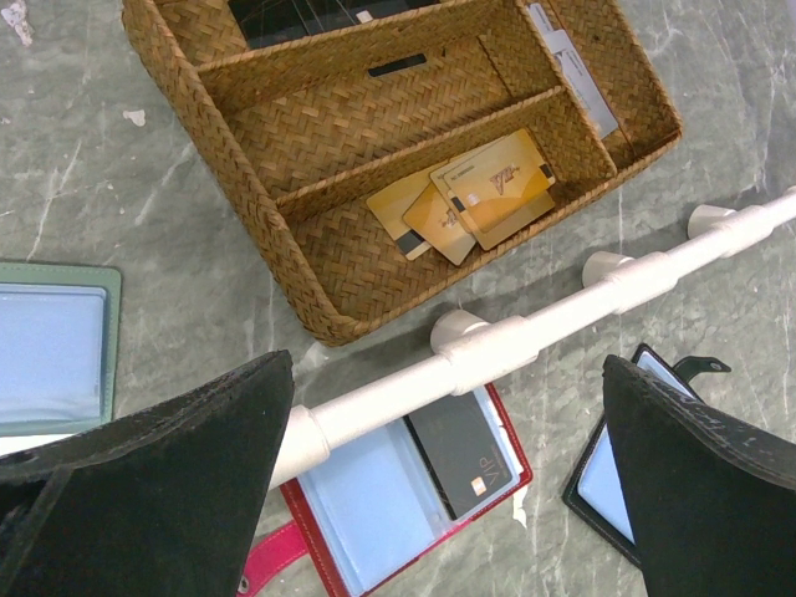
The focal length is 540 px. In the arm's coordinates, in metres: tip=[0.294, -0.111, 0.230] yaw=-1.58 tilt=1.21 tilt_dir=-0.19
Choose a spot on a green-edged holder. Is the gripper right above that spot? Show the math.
Green-edged holder: at (30, 341)
Going straight down, the gripper lands at: (324, 408)
Error right in the image ≈ -0.145 m
Error up in the image ≈ 0.030 m
Image right, in the arm's axes = (cos(yaw), sin(yaw)) = (cos(-1.58), sin(-1.58)) = (-0.009, -1.000)
Image up, in the arm's axes = (-sin(yaw), cos(yaw)) = (1.000, -0.009)
Move = error right · image right + error up · image up = -0.145 · (-0.009, -1.000) + 0.030 · (1.000, -0.009) = (0.031, 0.145) m
Goal = tip + move = (0.294, -0.111) + (0.031, 0.145) = (0.325, 0.034) m
Distance to move = √(0.031² + 0.145²) = 0.148 m
Lined up (within 0.02 m)? 0.148 ≥ 0.02, so no
